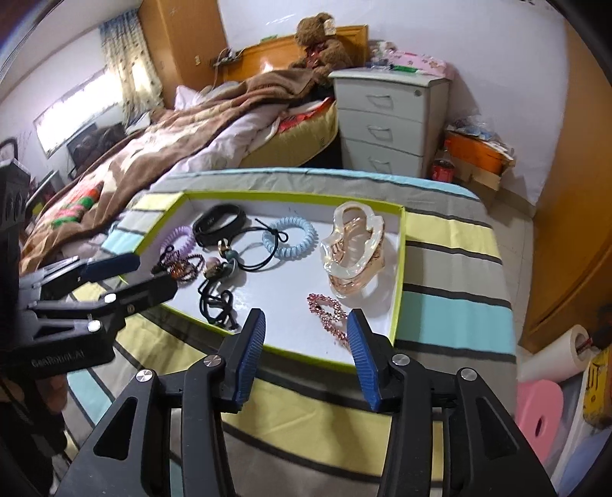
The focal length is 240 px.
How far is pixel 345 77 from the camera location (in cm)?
70.3

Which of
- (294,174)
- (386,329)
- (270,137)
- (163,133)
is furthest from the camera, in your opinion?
(163,133)

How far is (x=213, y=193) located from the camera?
0.28m

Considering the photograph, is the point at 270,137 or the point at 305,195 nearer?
the point at 305,195

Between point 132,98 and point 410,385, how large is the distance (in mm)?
2990

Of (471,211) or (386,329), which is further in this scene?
(471,211)

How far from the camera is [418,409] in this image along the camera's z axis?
0.05 m

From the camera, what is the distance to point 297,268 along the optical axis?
0.703ft

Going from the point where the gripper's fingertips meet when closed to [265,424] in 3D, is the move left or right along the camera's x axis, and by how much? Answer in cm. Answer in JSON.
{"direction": "left", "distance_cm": 2.8}

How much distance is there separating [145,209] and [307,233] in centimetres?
32.4

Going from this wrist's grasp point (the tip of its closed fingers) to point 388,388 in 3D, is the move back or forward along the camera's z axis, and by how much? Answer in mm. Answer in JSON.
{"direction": "back", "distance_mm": 62}

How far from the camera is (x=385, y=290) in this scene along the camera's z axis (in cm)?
18.7

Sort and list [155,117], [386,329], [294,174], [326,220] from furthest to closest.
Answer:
[155,117] > [294,174] > [326,220] > [386,329]

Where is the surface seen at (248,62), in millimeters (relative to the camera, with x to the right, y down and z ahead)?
(-450, -1564, 1374)

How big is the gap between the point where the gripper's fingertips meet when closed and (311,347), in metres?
0.05

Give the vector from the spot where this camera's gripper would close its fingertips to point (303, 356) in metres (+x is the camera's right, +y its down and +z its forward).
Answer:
(-0.002, 0.024, 0.005)

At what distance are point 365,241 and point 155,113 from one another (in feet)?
8.54

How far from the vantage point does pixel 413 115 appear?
660 mm

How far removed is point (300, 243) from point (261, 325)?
4.96 inches

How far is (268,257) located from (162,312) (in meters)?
0.12

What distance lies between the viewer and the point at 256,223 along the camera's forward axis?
26.5 centimetres

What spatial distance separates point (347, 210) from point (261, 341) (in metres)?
0.14

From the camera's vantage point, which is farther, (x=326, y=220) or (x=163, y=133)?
(x=163, y=133)

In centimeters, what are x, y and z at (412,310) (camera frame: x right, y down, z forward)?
(8.7, 4.3, 17.1)

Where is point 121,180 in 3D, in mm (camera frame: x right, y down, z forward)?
(-634, -266, 604)

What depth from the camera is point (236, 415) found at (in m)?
0.14

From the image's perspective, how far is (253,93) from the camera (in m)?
0.83
